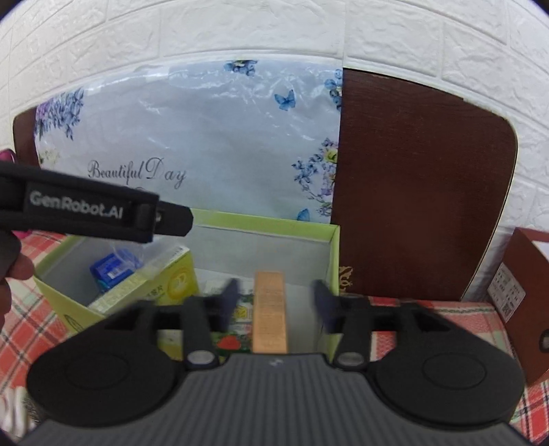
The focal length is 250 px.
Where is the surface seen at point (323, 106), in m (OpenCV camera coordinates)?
(0.043, -0.103, 0.210)

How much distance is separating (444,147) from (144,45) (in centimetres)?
34.9

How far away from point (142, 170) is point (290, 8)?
0.799 ft

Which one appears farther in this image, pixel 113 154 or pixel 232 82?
pixel 113 154

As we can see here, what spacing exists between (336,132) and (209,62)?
0.143m

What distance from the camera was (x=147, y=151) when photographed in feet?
0.850

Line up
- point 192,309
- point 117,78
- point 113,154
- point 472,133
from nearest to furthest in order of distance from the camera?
point 192,309
point 472,133
point 117,78
point 113,154

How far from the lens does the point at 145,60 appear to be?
0.757 ft

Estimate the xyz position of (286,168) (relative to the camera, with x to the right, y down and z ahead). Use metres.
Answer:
(0.011, -0.051, 0.242)

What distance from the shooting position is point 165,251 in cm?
24.5

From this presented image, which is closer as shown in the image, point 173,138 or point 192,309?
point 192,309

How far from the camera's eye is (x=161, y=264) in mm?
228

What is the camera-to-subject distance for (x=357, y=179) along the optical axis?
23.5 centimetres

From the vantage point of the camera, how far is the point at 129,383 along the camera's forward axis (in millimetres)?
41

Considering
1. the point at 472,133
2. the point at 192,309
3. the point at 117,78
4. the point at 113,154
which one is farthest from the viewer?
the point at 113,154

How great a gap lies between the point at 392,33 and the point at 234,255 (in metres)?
0.294

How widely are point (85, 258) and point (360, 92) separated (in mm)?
339

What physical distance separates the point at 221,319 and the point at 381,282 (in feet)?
0.842

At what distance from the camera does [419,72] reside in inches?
7.56

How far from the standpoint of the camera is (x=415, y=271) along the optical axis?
0.879 ft

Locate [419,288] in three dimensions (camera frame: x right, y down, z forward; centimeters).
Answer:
(18.2, 8.4, 27.7)

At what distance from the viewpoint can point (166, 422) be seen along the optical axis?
0.109ft

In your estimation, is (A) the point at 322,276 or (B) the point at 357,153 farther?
(A) the point at 322,276
